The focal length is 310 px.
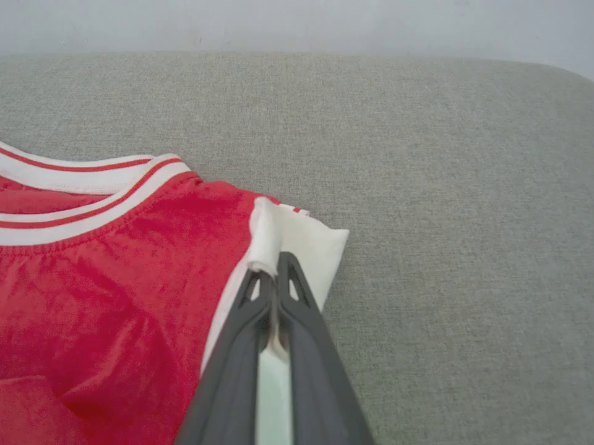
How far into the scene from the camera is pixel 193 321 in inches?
5.08

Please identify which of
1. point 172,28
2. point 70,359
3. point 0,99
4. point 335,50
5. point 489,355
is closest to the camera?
point 70,359

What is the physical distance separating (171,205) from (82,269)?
2.02 inches

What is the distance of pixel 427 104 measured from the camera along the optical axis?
0.25 m

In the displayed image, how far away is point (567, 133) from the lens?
0.829ft

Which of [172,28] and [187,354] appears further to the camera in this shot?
[172,28]

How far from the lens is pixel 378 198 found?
0.630 ft

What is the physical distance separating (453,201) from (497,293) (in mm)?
59

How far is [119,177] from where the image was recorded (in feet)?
0.55

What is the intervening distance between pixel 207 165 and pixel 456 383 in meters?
0.18

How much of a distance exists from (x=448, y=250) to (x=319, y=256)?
80 millimetres

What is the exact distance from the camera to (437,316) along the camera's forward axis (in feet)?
0.52

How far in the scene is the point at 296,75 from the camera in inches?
10.01

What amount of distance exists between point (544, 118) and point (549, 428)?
0.755ft

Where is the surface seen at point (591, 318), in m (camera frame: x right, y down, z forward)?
(0.161, 0.053, 0.172)

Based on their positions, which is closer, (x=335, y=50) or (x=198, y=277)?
(x=198, y=277)

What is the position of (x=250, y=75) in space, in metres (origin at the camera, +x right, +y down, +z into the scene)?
(-0.039, -0.121, 0.249)

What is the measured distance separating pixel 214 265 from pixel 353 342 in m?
0.08

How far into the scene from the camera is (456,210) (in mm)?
195

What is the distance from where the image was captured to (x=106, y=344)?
12.4 centimetres

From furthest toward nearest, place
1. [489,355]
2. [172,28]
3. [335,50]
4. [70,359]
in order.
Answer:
1. [335,50]
2. [172,28]
3. [489,355]
4. [70,359]

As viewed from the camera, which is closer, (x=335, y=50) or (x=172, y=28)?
(x=172, y=28)

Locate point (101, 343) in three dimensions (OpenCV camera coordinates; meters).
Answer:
(-0.084, 0.052, 0.124)
